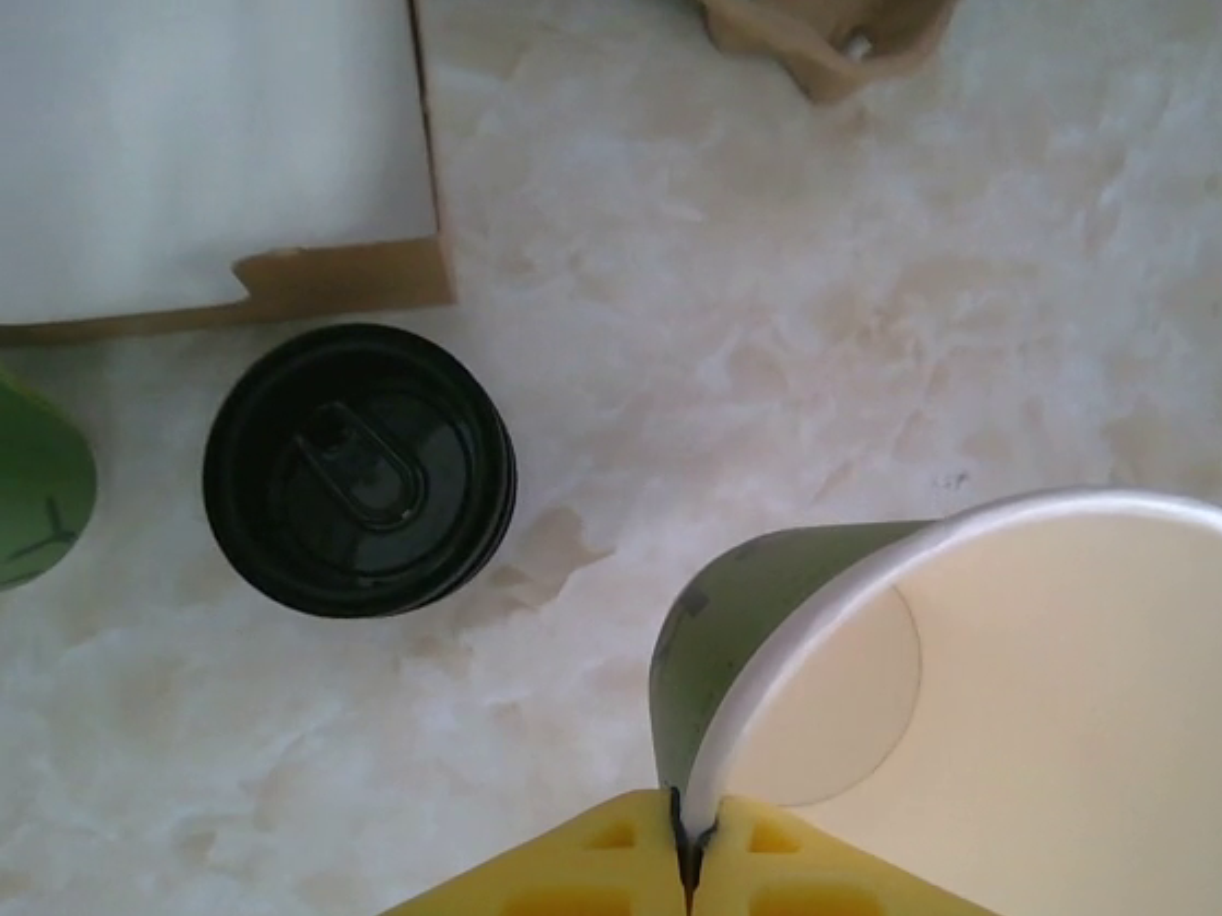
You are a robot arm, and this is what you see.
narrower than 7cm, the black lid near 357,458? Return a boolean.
False
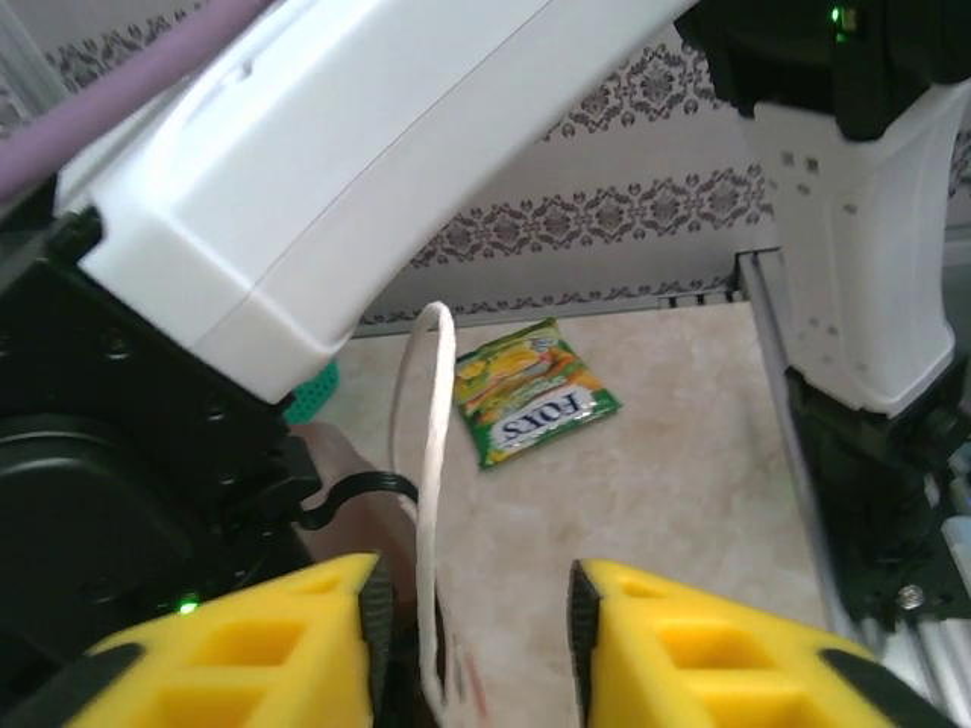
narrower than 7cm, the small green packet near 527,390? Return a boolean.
False
